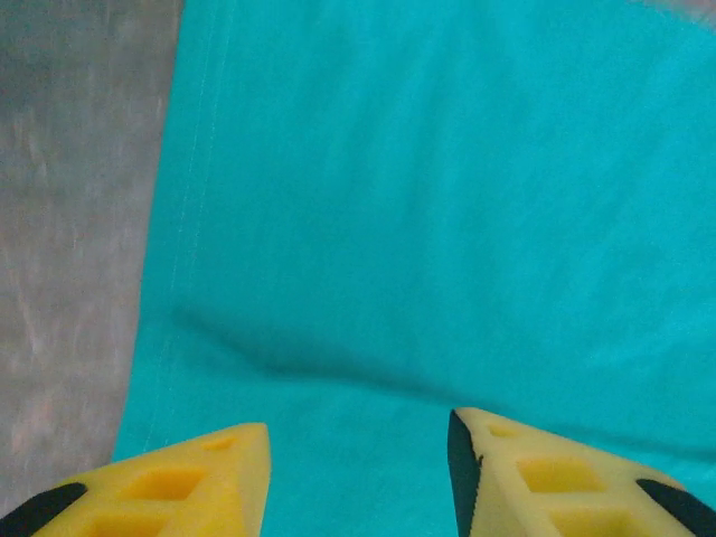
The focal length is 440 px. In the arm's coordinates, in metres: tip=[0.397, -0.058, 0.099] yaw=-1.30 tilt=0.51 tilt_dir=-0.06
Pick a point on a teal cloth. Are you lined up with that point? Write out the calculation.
Teal cloth: pixel (431, 206)
Spot straight below the gripper: (324, 364)
Offset right in the picture ≈ 0.043 m
Offset up in the picture ≈ 0.062 m
Picture right, in the arm's axes = (cos(yaw), sin(yaw)) = (cos(-1.30), sin(-1.30)) = (0.267, -0.964)
Picture up, in the arm's axes = (-sin(yaw), cos(yaw)) = (0.964, 0.267)
Move = offset right × picture right + offset up × picture up = 0.043 × (0.267, -0.964) + 0.062 × (0.964, 0.267) = (0.071, -0.025) m
Goal = tip + move = (0.397, -0.058) + (0.071, -0.025) = (0.468, -0.083) m
Distance to move = √(0.071² + (-0.025)²) = 0.075 m
Lined up (within 0.02 m)? 0.075 ≥ 0.02, so no
